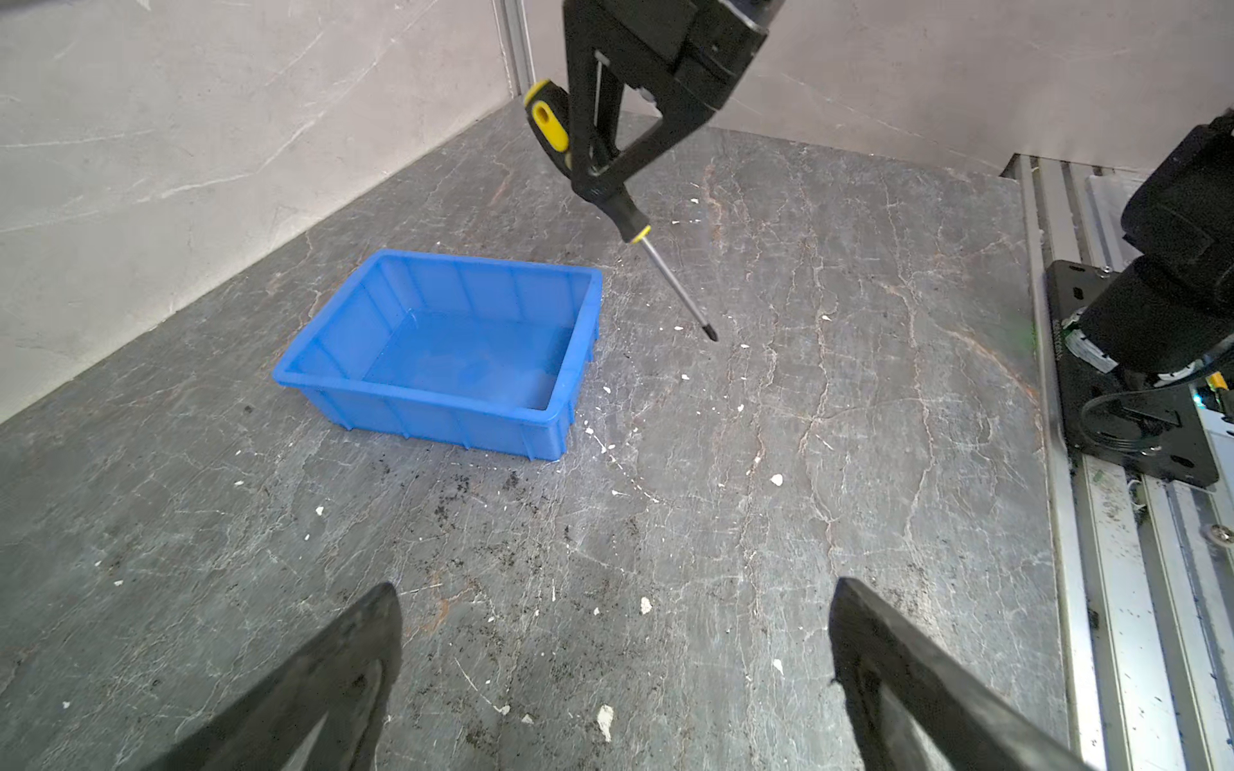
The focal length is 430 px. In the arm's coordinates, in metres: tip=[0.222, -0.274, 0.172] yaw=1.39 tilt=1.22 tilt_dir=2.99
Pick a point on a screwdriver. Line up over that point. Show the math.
Screwdriver: pixel (546, 103)
Going straight down, the gripper lands at: (637, 721)
Error right in the image ≈ -0.025 m
Error up in the image ≈ 0.189 m
Image right, in the arm's axes = (cos(yaw), sin(yaw)) = (cos(1.39), sin(1.39)) = (0.180, 0.984)
Image up, in the arm's axes = (-sin(yaw), cos(yaw)) = (-0.984, 0.180)
Move = error right · image right + error up · image up = -0.025 · (0.180, 0.984) + 0.189 · (-0.984, 0.180) = (-0.190, 0.009) m
Target = tip + move = (0.222, -0.274) + (-0.190, 0.009) = (0.032, -0.265) m
Length of the move = √((-0.190)² + 0.009²) = 0.190 m
Lined up before the move (within 0.02 m)? 0.190 ≥ 0.02, so no
